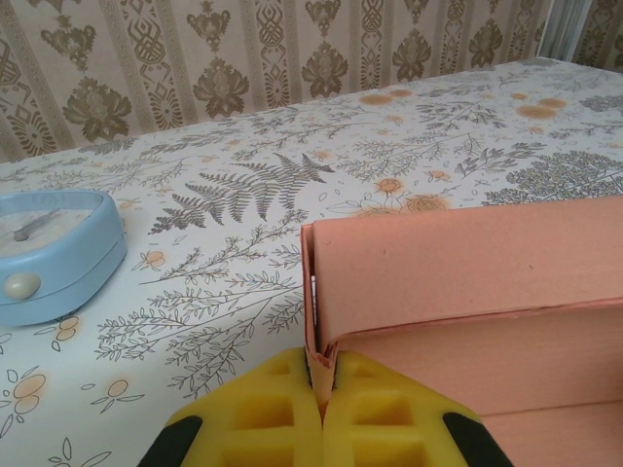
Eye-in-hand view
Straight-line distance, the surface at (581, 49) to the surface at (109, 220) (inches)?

Approx. 29.5 inches

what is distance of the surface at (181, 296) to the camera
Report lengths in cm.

Approx. 21.8 centimetres

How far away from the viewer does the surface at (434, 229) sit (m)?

Approx. 0.089 metres

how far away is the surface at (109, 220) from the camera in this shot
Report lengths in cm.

Approx. 22.3 centimetres

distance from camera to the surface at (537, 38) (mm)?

Approx. 634 millimetres

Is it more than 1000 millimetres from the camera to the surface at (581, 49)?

No

